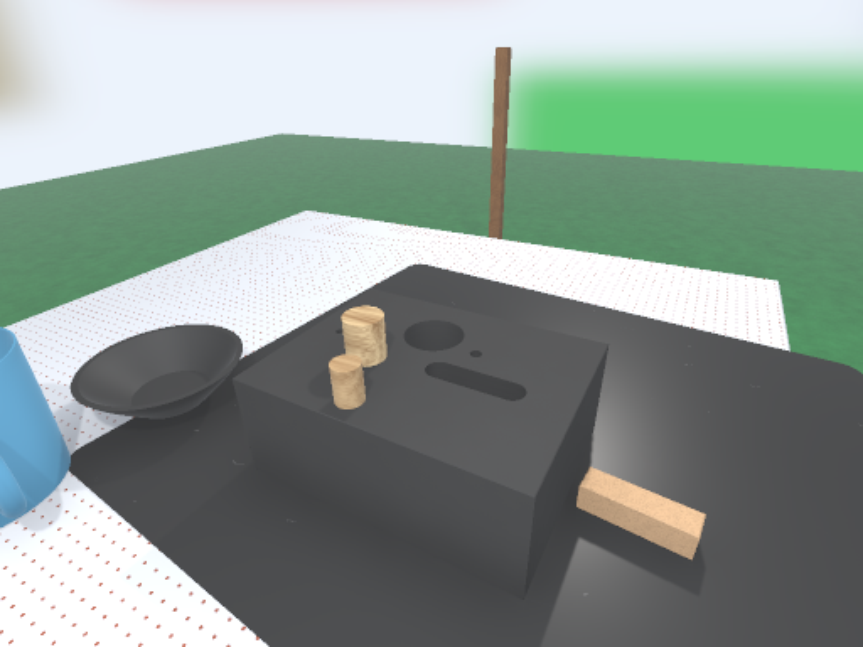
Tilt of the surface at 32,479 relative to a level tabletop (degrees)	88
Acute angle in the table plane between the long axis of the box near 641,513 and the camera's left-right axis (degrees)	35
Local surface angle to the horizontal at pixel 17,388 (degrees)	90
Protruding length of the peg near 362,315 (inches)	1.1
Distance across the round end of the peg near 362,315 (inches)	1.0
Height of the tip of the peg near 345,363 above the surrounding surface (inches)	0.9
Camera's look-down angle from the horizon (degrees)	29
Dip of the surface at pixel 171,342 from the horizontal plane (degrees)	47
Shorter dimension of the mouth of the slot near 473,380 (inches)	0.6
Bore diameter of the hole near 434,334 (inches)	1.5
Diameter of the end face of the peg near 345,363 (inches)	0.6
